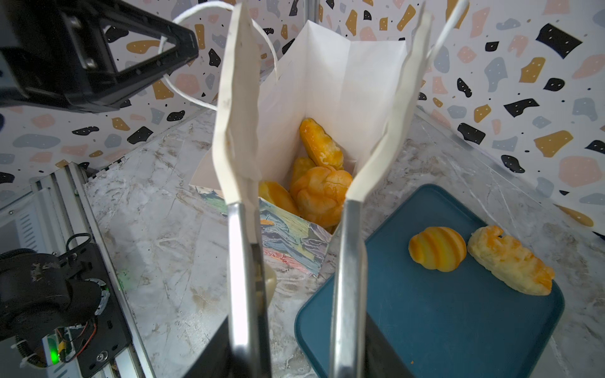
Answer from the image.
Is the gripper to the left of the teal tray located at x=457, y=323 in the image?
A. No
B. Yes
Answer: B
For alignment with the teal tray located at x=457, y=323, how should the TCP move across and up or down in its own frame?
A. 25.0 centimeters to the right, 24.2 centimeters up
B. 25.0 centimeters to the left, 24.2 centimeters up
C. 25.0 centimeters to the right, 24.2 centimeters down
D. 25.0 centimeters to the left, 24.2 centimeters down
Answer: C
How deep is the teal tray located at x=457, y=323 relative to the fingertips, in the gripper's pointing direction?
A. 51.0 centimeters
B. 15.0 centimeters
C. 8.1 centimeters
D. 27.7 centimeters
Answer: B
